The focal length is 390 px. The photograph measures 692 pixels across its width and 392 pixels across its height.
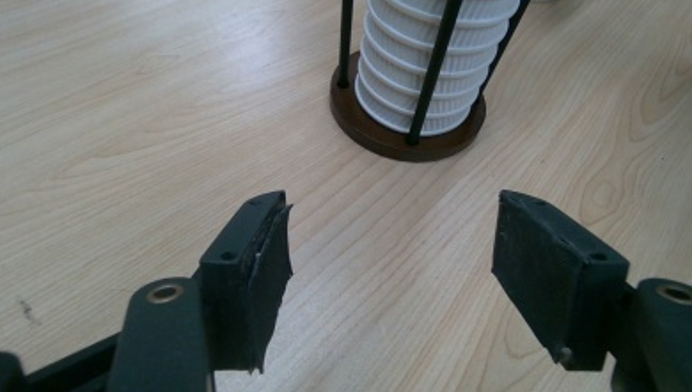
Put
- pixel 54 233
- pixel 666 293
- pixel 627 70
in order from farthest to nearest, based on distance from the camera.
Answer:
pixel 627 70 > pixel 54 233 > pixel 666 293

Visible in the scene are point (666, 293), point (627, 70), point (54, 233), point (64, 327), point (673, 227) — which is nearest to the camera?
point (666, 293)

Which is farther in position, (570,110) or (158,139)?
(570,110)

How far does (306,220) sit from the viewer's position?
211 mm

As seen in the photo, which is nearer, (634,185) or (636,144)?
(634,185)

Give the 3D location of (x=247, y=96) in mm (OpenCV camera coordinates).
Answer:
(-66, -67, 261)

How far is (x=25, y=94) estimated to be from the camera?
9.56 inches

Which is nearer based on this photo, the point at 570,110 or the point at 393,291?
the point at 393,291

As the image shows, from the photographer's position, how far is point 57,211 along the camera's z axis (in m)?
0.200

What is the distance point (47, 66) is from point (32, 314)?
176mm

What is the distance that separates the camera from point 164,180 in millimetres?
217

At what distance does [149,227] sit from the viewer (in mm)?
200

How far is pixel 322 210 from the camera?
0.709ft

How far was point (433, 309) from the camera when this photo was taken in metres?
0.189

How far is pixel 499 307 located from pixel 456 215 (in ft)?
0.183

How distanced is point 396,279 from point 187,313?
14.7 centimetres

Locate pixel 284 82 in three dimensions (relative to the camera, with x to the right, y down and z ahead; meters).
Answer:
(-0.043, -0.080, 0.273)

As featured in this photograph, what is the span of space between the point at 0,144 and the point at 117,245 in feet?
0.335

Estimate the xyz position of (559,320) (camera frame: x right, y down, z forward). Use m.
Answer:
(0.041, 0.024, 0.073)

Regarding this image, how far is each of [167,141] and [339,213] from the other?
0.114m

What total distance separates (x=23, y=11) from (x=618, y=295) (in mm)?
396

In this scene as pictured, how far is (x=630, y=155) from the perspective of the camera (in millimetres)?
265

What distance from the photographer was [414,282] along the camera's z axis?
7.74 inches
